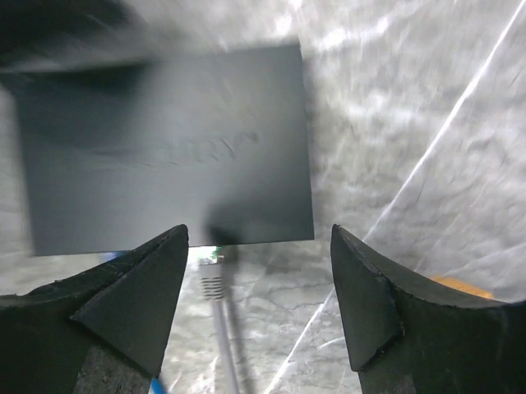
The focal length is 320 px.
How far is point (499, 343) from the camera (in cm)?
4.4
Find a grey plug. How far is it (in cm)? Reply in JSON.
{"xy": [209, 275], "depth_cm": 19.7}
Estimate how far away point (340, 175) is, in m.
0.184
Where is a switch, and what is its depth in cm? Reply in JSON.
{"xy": [164, 148], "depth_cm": 16.8}
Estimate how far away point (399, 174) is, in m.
0.181
